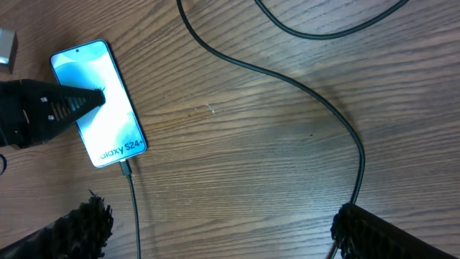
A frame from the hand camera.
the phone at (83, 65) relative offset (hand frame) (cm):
19.7 to the left, 1.8 up and 24.7 forward
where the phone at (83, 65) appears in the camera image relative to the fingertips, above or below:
above
